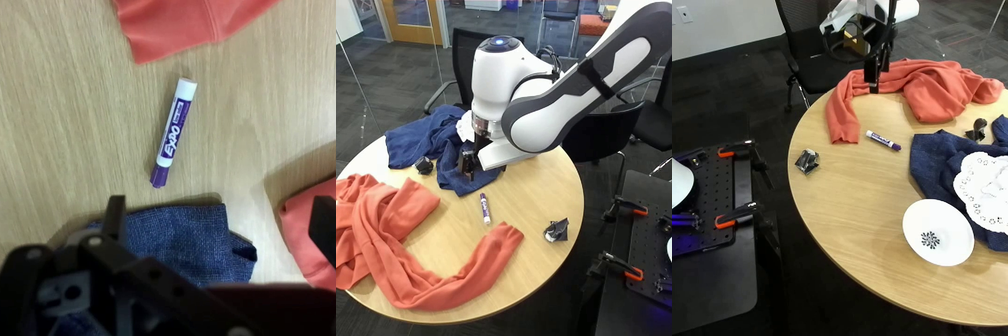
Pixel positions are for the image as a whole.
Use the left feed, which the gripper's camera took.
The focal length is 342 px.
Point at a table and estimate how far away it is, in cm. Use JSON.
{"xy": [5, 117], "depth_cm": 33.7}
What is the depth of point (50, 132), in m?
0.348
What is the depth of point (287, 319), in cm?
8.4
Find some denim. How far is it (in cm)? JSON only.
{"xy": [181, 237], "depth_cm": 41.1}
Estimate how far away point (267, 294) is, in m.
0.093
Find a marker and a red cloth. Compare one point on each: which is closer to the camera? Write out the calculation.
Marker: at (172, 134), depth ≈ 33.9 cm
Red cloth: at (173, 28), depth ≈ 30.2 cm
Depths: 30.2 < 33.9
Closer: red cloth
